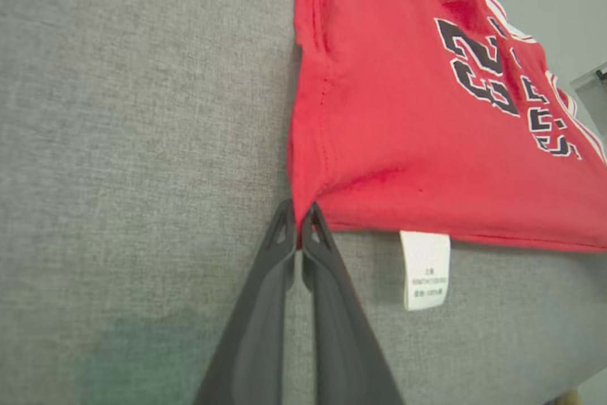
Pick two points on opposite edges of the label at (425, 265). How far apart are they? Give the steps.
True size: about 3.5 cm
Edges: (425, 233), (425, 308)
Apparent size = 308 - 233 = 75 px
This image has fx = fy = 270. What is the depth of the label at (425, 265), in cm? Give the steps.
Distance = focal length * true size / apparent size = 270 * 3.5 / 75 = 12.6 cm
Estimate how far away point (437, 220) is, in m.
0.140
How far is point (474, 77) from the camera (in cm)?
22.4
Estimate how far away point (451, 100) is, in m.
0.192
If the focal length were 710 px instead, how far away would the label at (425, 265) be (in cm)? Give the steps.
Distance = focal length * true size / apparent size = 710 * 3.5 / 75 = 33.1 cm
